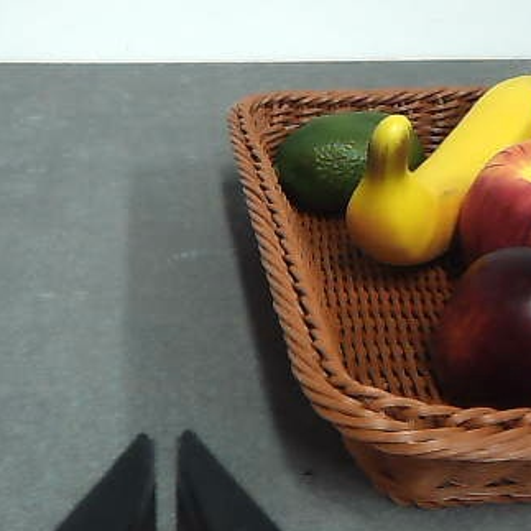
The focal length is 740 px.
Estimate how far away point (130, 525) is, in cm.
9.1
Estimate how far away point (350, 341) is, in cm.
32.8
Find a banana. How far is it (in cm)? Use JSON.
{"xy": [433, 176], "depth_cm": 35.8}
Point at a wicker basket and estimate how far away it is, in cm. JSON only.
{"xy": [482, 447], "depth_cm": 21.1}
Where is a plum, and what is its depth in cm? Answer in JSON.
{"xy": [530, 326], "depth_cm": 25.6}
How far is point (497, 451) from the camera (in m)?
0.21
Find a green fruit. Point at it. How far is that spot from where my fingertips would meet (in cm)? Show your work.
Where the fingertips would meet: pixel (172, 455), depth ≈ 12.3 cm
Green fruit: pixel (334, 156), depth ≈ 39.8 cm
Ahead = object depth - fingertip depth = 39.8 - 12.3 = 27.5 cm
Right of the fingertips ≈ 8.8 cm
Down from the fingertips ≈ -9.3 cm
Straight-line distance = sqrt(ahead^2 + right^2 + down^2) = sqrt(27.5^2 + 8.8^2 + (-9.3)^2) = 30.3 cm
